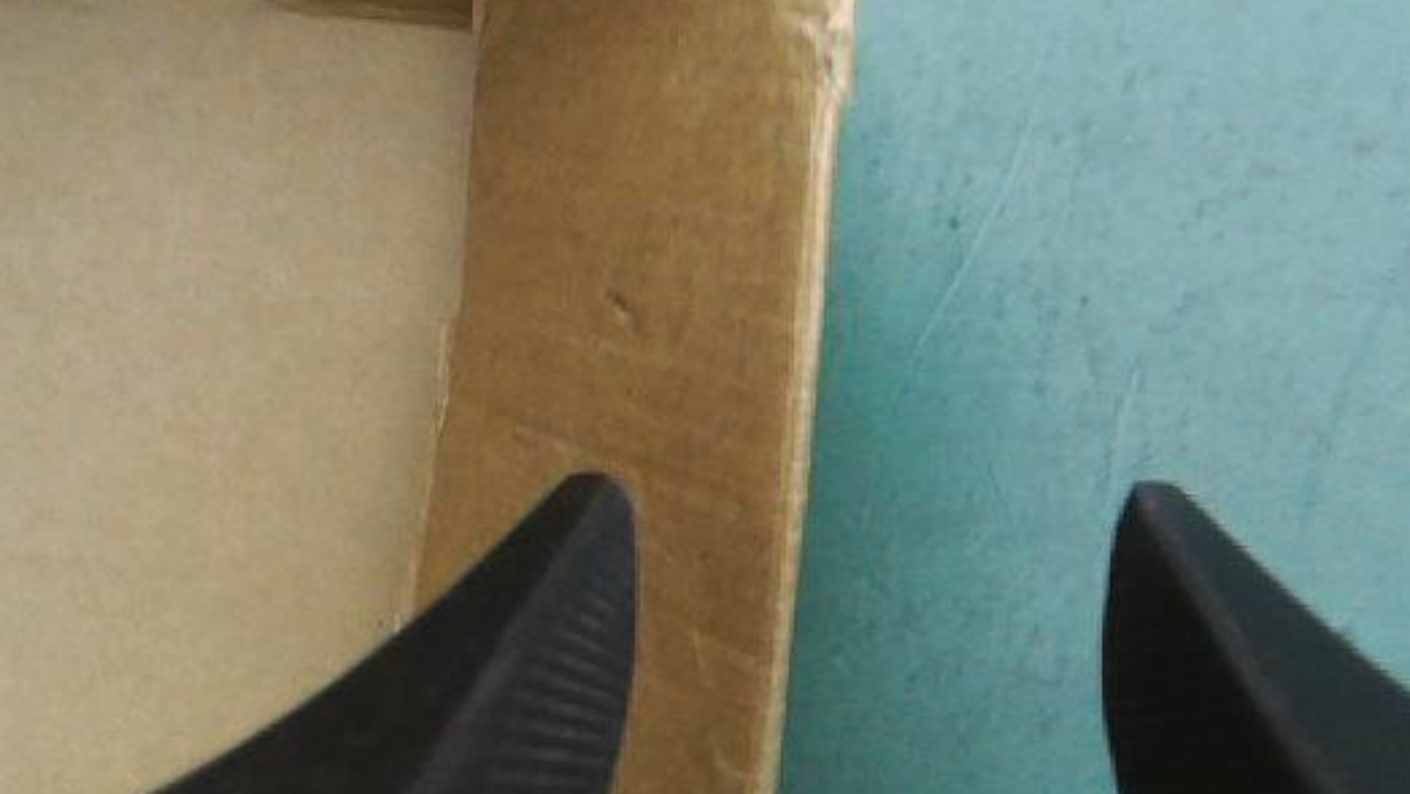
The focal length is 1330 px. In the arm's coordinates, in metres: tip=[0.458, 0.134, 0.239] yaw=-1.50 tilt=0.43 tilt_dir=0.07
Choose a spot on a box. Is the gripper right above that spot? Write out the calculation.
Box: at (649, 452)
Spot straight below the gripper: (858, 434)
Gap right in the image ≈ -0.031 m
Gap up in the image ≈ 0.003 m
Image right, in the arm's axes = (cos(yaw), sin(yaw)) = (cos(-1.50), sin(-1.50)) = (0.071, -0.997)
Image up, in the arm's axes = (-sin(yaw), cos(yaw)) = (0.997, 0.071)
Move = gap right · image right + gap up · image up = -0.031 · (0.071, -0.997) + 0.003 · (0.997, 0.071) = (0.001, 0.031) m
Target = tip + move = (0.458, 0.134) + (0.001, 0.031) = (0.459, 0.165) m
Length of the move = √(0.001² + 0.031²) = 0.031 m
Lined up (within 0.02 m)? 0.031 ≥ 0.02, so no
